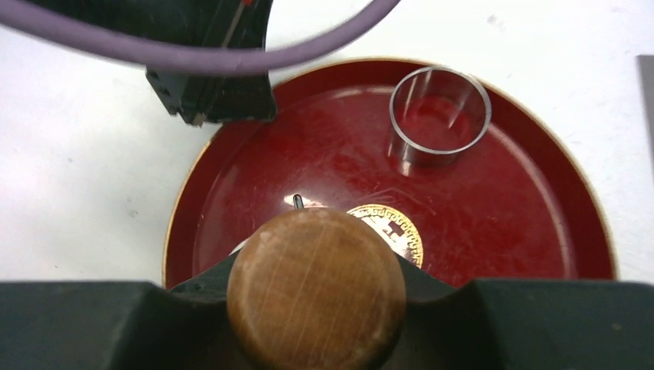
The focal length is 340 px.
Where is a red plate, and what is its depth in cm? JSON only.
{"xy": [489, 216], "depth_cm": 25.0}
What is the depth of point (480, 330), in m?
0.039
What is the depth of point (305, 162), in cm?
28.0
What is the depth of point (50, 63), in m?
0.334
